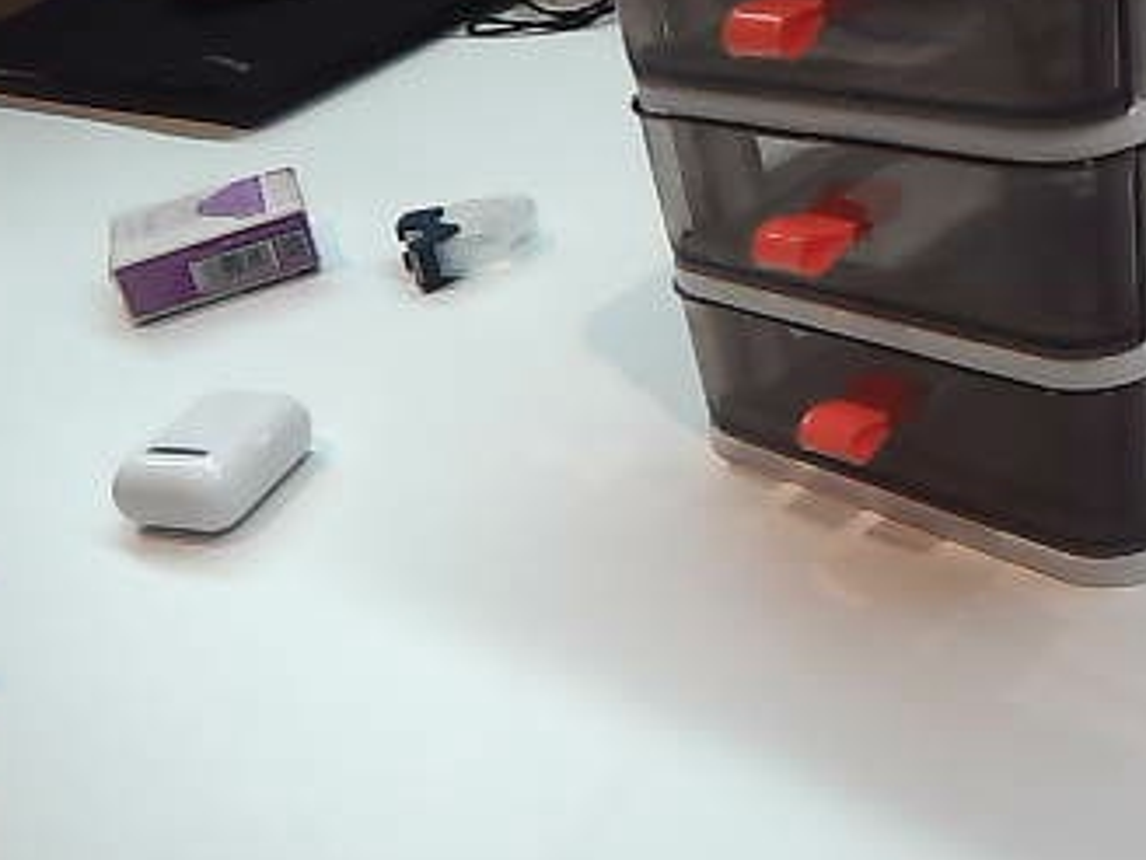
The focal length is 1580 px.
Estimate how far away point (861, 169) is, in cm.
33.4
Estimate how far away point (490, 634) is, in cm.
37.8
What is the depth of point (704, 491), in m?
0.410
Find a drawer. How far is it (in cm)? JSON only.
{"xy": [1049, 466], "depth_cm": 33.5}
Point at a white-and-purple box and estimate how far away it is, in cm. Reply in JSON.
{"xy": [211, 246], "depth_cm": 58.4}
